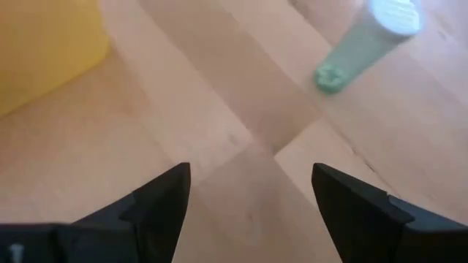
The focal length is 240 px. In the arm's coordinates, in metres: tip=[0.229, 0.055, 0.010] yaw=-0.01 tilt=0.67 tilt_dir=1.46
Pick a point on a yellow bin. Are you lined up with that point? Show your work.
Yellow bin: pixel (54, 42)
Where the gripper would land, going straight down: (247, 177)
Error right in the picture ≈ -0.093 m
Error up in the picture ≈ 0.054 m
Picture right, in the arm's axes = (cos(yaw), sin(yaw)) = (cos(-0.01), sin(-0.01)) = (1.000, -0.010)
Picture up, in the arm's axes = (-sin(yaw), cos(yaw)) = (0.010, 1.000)
Move = error right × picture right + error up × picture up = -0.093 × (1.000, -0.010) + 0.054 × (0.010, 1.000) = (-0.092, 0.055) m
Target = tip + move = (0.229, 0.055) + (-0.092, 0.055) = (0.137, 0.110) m
Length of the move = √((-0.092)² + 0.055²) = 0.107 m
Lined up (within 0.02 m)? 0.107 ≥ 0.02, so no
